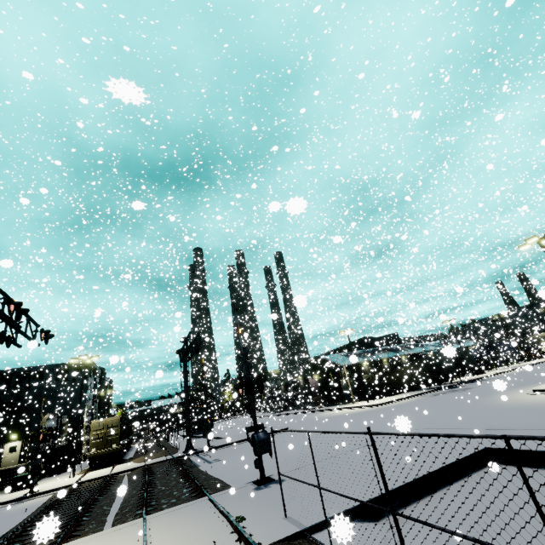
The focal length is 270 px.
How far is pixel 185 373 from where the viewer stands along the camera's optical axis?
2664 cm

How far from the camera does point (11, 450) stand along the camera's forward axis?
105ft

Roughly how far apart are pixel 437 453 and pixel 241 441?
64.5 ft

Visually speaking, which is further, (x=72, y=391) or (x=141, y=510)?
(x=72, y=391)

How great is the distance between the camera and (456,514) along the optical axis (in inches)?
253

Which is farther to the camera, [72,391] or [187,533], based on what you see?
[72,391]

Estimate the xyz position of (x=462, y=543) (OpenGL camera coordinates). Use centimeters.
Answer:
(350, -499, -501)

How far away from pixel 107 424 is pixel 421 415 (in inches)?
1115

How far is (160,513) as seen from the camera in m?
9.09

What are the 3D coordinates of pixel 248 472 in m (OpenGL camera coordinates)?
(-1.21, -9.98, -13.62)

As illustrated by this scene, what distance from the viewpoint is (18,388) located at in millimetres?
46312

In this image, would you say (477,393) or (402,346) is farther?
(402,346)

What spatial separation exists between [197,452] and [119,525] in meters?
16.1

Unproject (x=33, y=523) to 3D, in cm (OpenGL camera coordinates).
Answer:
(-1022, -1073, -1166)

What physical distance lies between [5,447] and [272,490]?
1596 inches

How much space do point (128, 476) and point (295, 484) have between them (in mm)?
16790

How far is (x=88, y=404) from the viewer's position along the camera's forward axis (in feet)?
177

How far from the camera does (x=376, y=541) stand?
5453 mm

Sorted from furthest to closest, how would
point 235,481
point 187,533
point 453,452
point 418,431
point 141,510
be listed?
point 418,431
point 235,481
point 141,510
point 453,452
point 187,533

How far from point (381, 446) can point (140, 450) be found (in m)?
35.7

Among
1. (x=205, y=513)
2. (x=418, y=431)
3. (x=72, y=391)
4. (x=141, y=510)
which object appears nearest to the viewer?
(x=205, y=513)

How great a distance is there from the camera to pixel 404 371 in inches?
1617

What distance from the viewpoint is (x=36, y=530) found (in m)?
1.91
